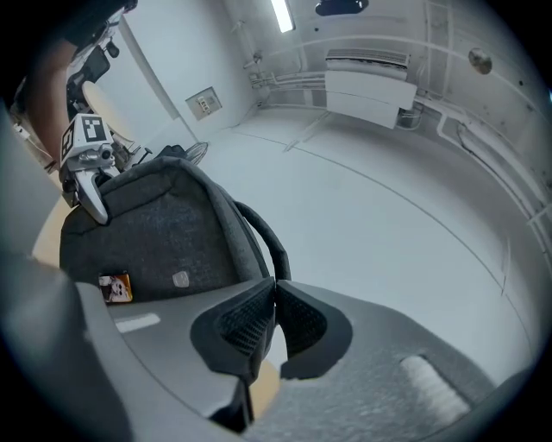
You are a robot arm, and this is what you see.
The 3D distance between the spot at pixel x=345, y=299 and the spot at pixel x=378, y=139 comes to 1660 millimeters.
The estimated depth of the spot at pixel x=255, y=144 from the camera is 1512 millimeters.
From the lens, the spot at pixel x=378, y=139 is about 1044 millimeters away.
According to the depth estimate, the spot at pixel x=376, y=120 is 923 millimeters from the camera.
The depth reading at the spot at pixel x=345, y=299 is 67 millimeters.
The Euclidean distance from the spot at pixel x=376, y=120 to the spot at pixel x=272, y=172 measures 1184 millimeters.
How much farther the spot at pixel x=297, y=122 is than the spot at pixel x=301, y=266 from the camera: 873 millimeters.
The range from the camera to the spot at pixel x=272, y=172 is 1149 millimeters.
